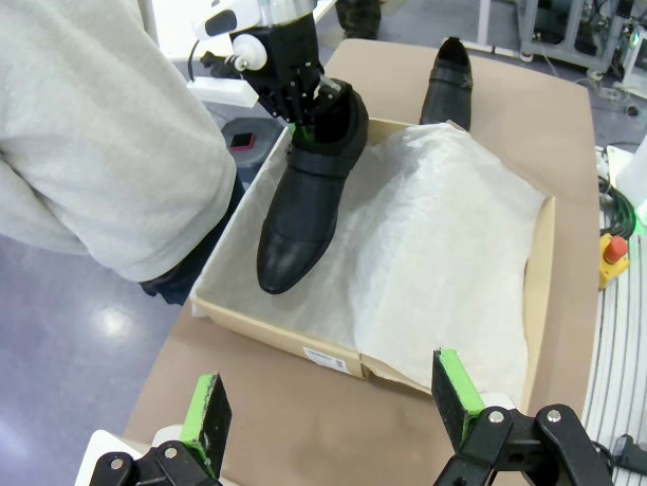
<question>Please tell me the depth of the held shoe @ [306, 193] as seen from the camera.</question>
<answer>42.6 cm</answer>
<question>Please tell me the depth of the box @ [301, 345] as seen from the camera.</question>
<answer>40.6 cm</answer>
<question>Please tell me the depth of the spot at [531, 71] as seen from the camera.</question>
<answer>72.0 cm</answer>
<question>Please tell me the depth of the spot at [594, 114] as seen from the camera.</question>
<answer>172.2 cm</answer>
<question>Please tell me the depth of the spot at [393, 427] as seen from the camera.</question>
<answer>43.6 cm</answer>
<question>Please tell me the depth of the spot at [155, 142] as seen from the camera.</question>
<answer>52.3 cm</answer>
